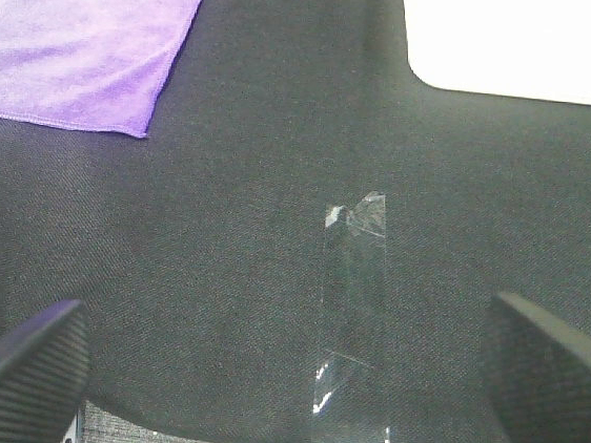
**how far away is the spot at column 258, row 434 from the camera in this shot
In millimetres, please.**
309 mm

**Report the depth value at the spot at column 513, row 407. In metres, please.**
0.110 m

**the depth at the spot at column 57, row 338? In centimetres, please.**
10.3 cm

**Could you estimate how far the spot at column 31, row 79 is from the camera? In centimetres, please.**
42.2 cm

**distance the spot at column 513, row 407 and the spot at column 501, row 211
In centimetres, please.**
31.1 cm

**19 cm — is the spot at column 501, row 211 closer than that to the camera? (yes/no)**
no

